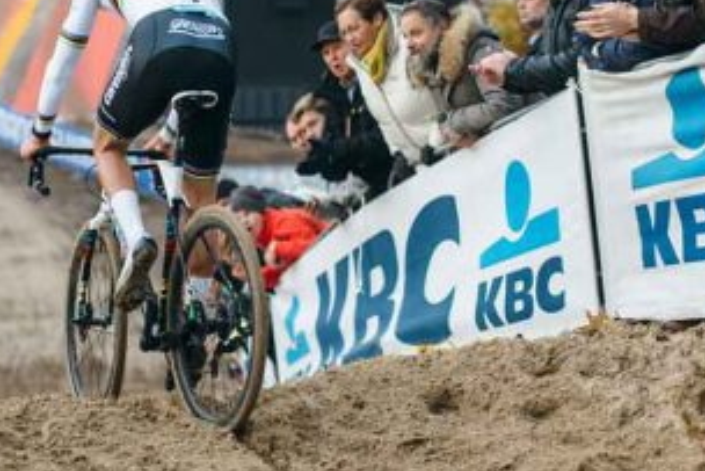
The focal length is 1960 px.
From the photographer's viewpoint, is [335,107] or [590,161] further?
[335,107]

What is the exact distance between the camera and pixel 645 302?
346 inches

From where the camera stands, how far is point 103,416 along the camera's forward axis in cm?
834

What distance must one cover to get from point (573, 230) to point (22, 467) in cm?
304

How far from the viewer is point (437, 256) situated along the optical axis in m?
10.6

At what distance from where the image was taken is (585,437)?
754 cm

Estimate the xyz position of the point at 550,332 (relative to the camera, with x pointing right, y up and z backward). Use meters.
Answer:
(0.95, -0.46, -9.42)

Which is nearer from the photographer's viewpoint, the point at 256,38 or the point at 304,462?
the point at 304,462

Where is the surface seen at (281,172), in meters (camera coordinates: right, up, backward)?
(-1.03, 0.91, -28.62)

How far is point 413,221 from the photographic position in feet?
35.4

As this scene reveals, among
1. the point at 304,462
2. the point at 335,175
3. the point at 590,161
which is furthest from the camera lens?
the point at 335,175

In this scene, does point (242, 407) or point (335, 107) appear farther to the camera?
point (335, 107)

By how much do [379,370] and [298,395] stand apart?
1.83 ft

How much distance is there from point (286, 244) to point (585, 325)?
12.5 ft

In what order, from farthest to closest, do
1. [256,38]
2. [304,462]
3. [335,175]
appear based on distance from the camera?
[256,38] > [335,175] > [304,462]

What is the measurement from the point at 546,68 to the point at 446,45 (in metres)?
0.87

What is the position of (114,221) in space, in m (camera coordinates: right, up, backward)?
(-1.07, 0.06, -8.79)

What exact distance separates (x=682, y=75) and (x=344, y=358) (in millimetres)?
3765

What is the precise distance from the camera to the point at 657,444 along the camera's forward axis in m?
7.27

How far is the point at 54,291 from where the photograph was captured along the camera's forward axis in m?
28.4

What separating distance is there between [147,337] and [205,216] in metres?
0.68

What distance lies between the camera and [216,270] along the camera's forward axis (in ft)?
26.7

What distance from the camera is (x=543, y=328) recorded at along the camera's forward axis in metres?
9.50
